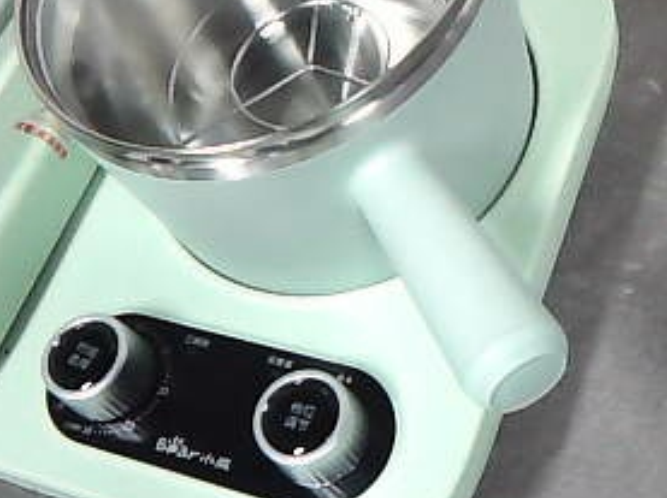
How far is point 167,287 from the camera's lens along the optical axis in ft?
1.338

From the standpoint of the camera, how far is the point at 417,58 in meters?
0.309

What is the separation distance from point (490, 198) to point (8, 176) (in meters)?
0.178

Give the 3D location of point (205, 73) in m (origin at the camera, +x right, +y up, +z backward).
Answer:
(-0.044, 0.062, -0.391)

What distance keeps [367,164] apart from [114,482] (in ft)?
0.474

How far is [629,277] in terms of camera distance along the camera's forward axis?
41.0 cm

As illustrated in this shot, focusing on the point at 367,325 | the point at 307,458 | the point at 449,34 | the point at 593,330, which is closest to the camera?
the point at 449,34

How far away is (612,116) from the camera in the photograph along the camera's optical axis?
447 mm

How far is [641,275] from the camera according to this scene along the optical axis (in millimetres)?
409

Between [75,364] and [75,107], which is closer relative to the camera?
[75,107]

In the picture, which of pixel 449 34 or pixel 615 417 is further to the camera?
pixel 615 417

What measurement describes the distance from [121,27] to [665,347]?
22.4 cm

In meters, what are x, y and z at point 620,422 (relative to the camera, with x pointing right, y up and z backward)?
(0.103, -0.063, -0.383)

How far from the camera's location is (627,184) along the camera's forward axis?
0.430 meters

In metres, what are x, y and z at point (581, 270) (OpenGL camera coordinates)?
(0.097, -0.008, -0.418)

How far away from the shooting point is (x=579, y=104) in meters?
0.391

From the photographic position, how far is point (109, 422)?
1.259 ft

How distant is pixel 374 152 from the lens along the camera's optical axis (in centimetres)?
32.1

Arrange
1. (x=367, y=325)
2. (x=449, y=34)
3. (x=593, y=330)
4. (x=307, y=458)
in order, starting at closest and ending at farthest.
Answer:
(x=449, y=34) < (x=307, y=458) < (x=367, y=325) < (x=593, y=330)

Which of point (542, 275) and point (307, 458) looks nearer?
point (307, 458)

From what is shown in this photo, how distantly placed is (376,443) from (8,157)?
177 millimetres

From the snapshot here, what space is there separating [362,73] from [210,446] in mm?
140

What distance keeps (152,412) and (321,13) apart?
0.499 feet
